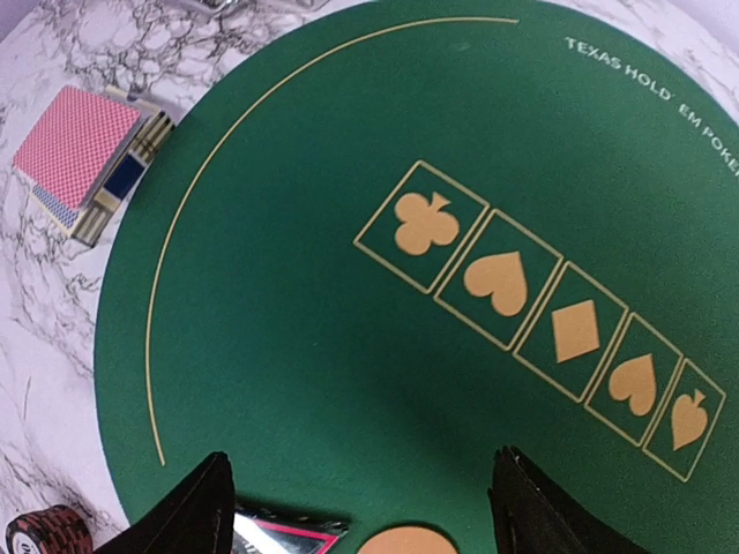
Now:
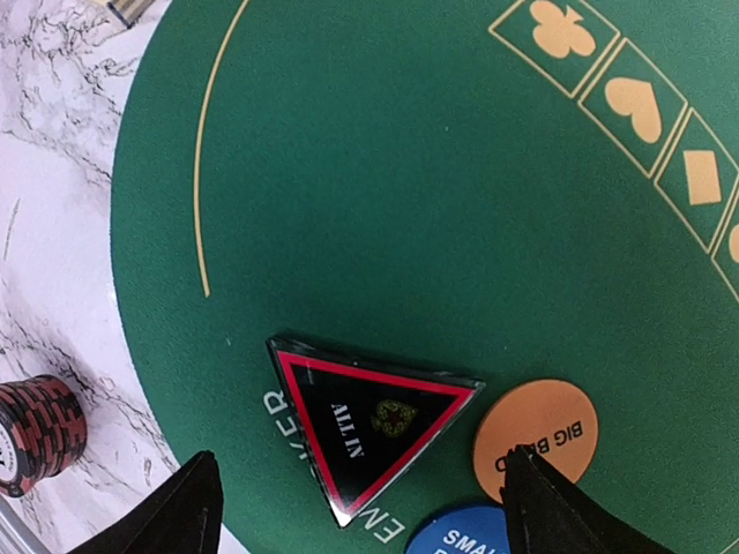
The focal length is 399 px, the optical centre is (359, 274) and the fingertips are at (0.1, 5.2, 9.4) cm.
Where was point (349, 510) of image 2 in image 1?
out of view
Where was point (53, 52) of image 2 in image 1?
[40, 257]
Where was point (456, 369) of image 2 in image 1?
[331, 519]
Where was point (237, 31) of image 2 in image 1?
[165, 263]
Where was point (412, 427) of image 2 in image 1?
out of view
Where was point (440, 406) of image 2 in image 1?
[314, 546]
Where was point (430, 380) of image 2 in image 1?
[305, 528]
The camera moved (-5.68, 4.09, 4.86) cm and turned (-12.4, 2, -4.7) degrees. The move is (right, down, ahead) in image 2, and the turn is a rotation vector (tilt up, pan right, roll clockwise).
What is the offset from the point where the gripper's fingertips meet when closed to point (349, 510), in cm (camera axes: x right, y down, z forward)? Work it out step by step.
In image 1: out of view, so can't triangulate
Depth by eye ≈ 11.8 cm
Right of the camera ≈ -0.4 cm
Down from the camera ≈ 8.0 cm
From the fingertips = (right, down, depth) - fingertips = (-0.4, 8.0, 11.8) - (0.1, 5.2, 9.4) = (-0.5, 2.8, 2.4) cm
Would the fingertips close on that exact spot? no
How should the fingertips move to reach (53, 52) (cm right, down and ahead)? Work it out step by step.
In image 1: (40, 257)
Lens distortion: too large to triangulate
Depth by eye ≈ 13.6 cm
Right of the camera ≈ -15.3 cm
Down from the camera ≈ -11.1 cm
From the fingertips = (right, down, depth) - fingertips = (-15.3, -11.1, 13.6) - (0.1, 5.2, 9.4) = (-15.4, -16.3, 4.2) cm
Would the fingertips close on that exact spot? no
